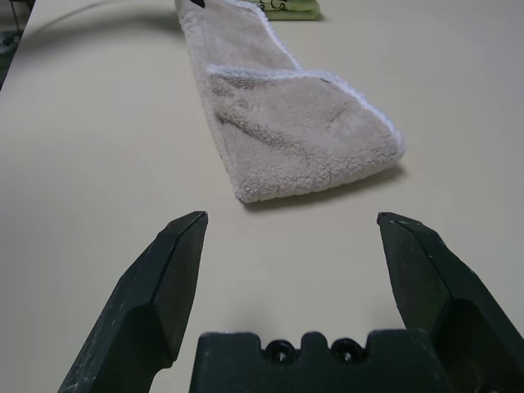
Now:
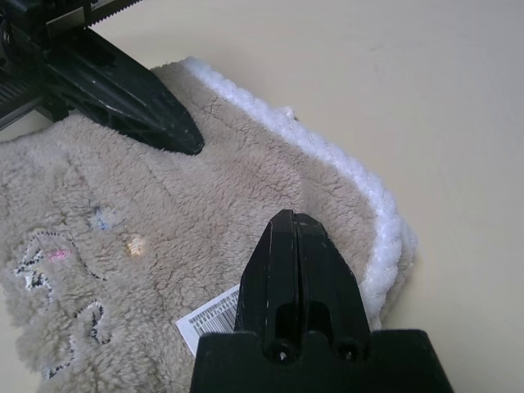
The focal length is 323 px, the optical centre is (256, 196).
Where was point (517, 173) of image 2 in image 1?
[426, 117]
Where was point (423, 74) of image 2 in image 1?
[404, 71]
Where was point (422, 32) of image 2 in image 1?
[421, 54]
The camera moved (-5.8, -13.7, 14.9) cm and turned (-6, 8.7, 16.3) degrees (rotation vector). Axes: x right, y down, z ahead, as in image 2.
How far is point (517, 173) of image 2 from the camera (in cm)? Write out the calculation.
Same point in image 1: (426, 117)
Lens distortion: small
With the camera's turn undone = (426, 117) rotated by (6, -8.7, -16.3) degrees = (341, 49)
Parallax in x = 341 − 517 = -176 px
Pixels from centre = 341 − 256 = 85 px
Depth = (focal length × move right − pixels from centre × move ahead) / parallax = (323 × (-5.8) − 85 × 14.9) / (-176) = (-1873.4 − 1266.5) / (-176) = -3139.9 / (-176) = 17.8 cm
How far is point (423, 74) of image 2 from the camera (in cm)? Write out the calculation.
Same point in image 1: (404, 71)
Lens distortion: small
With the camera's turn undone = (404, 71) rotated by (6, -8.7, -16.3) degrees = (310, 7)
Parallax in x = 310 − 423 = -113 px
Pixels from centre = 310 − 256 = 54 px
Depth = (focal length × move right − pixels from centre × move ahead) / parallax = (323 × (-5.8) − 54 × 14.9) / (-113) = (-1873.4 − 804.6) / (-113) = -2678 / (-113) = 23.7 cm
